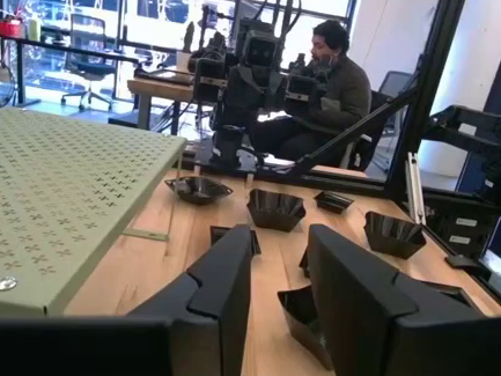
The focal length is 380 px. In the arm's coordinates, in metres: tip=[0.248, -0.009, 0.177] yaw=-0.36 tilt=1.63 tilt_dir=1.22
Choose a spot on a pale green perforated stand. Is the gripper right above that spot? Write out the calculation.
Pale green perforated stand: at (15, 186)
Spot straight below the gripper: below the image
Offset right in the image: about -0.160 m
Offset up in the image: about 0.135 m
Image right, in the arm's axes = (cos(yaw), sin(yaw)) = (cos(-0.36), sin(-0.36)) = (0.936, -0.352)
Image up, in the arm's axes = (-sin(yaw), cos(yaw)) = (0.352, 0.936)
Move = offset right * image right + offset up * image up = -0.160 * (0.936, -0.352) + 0.135 * (0.352, 0.936) = (-0.102, 0.183) m
Target = tip + move = (0.248, -0.009) + (-0.102, 0.183) = (0.146, 0.174) m
Length of the move = sqrt((-0.102)^2 + 0.183^2) = 0.210 m
Lined up (within 0.02 m)? 0.210 >= 0.02, so no
